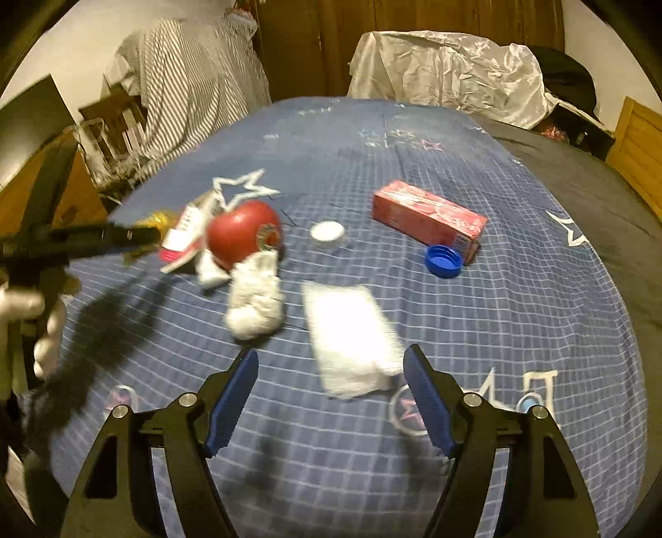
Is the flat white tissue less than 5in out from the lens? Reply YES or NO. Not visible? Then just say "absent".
NO
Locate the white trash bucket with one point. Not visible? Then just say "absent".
absent
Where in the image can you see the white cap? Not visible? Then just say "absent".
<327, 232>
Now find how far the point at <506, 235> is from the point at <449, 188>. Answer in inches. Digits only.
4.7
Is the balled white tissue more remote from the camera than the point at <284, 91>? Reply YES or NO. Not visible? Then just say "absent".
NO
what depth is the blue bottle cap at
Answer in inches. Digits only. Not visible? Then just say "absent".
9.0
